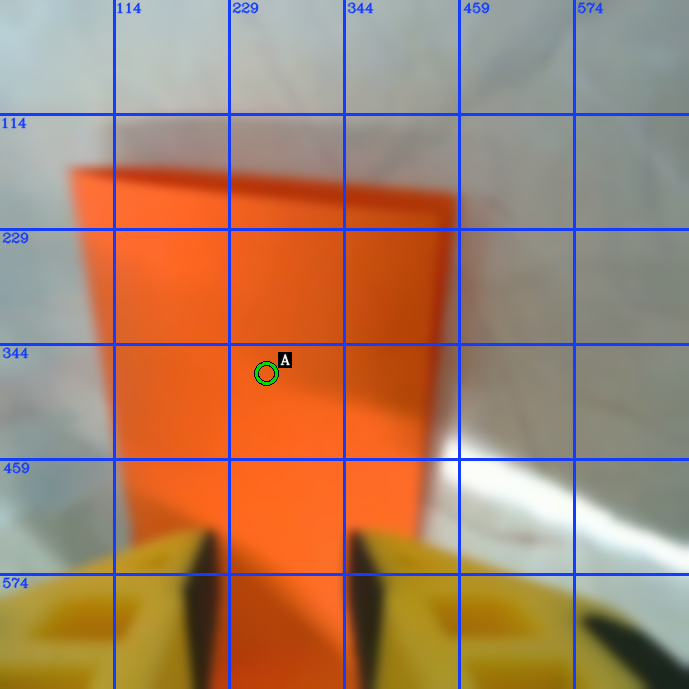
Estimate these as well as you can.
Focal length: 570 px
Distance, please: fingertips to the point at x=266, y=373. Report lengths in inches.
1.8
